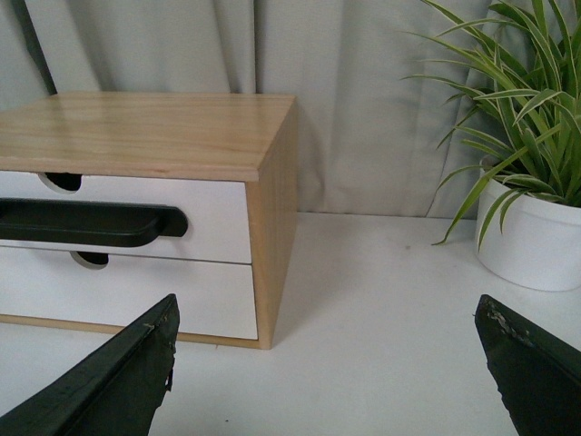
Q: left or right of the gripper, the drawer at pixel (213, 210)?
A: left
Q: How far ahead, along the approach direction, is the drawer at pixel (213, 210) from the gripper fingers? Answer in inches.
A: 7.2
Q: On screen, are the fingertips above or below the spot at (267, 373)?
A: above
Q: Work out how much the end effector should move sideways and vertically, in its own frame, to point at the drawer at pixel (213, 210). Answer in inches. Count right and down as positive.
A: [-2.8, 2.7]
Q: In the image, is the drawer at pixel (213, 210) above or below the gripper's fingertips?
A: above
